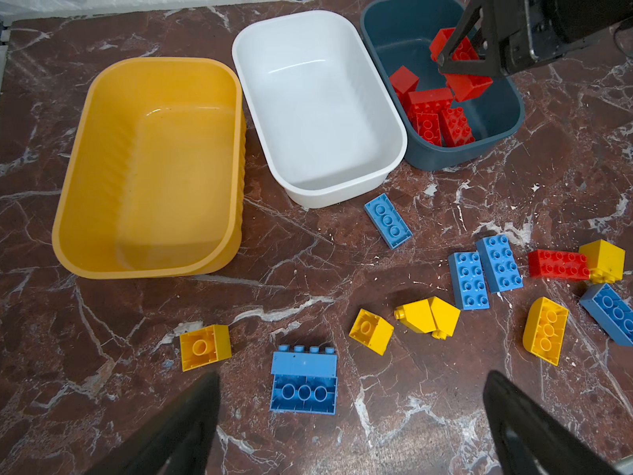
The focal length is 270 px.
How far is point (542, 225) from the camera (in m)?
0.369
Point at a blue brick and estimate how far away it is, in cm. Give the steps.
Position in the image: (602, 302)
Edge pixels: (601, 327), (626, 304)
Size in the image = √((626 − 601)² + (327 − 304)²) = 34 px
Real size ≈ 4.1 cm
Depth = focal length × real size ÷ size in the image = 270 × 4.1 ÷ 34 = 32.6 cm
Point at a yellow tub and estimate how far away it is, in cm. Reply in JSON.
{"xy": [148, 218], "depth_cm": 32.0}
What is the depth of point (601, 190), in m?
0.395
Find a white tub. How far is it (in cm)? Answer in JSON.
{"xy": [330, 129], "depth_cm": 38.0}
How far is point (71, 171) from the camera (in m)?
0.265
